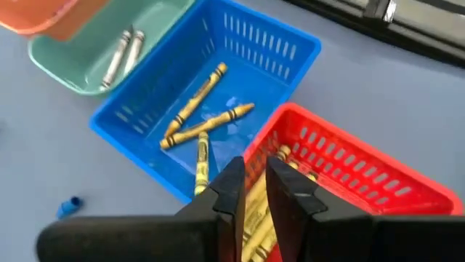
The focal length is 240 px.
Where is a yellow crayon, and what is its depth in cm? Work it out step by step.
Position in the image: (187, 109)
Endpoints: (165, 136), (225, 65)
Size in pixels = √((225 - 165)² + (136 - 65)²) = 93 px
Real size ≈ 9.1 cm
Depth = focal length · real size / size in pixels = 240 · 9.1 / 93 = 23.5 cm
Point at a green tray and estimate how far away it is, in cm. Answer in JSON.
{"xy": [73, 60], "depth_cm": 23.6}
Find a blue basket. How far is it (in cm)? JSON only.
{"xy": [223, 33], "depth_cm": 23.1}
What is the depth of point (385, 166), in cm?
14.0
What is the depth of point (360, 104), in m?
0.216
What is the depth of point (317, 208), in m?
0.061
